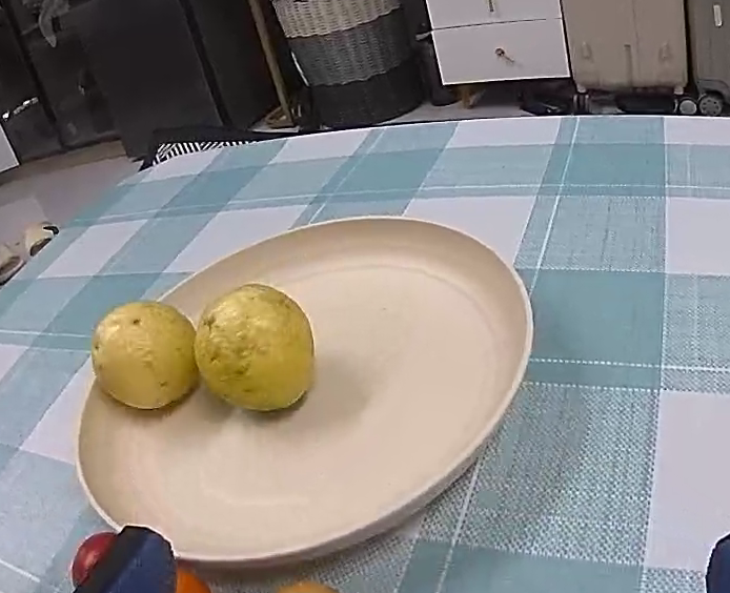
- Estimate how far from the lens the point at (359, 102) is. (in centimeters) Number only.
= 188
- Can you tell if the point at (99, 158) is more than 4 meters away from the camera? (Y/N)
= N
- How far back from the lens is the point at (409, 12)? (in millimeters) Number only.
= 1823
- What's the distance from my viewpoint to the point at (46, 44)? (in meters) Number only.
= 2.33
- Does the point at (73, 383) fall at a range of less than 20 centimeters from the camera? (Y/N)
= N
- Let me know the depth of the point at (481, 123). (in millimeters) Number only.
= 482
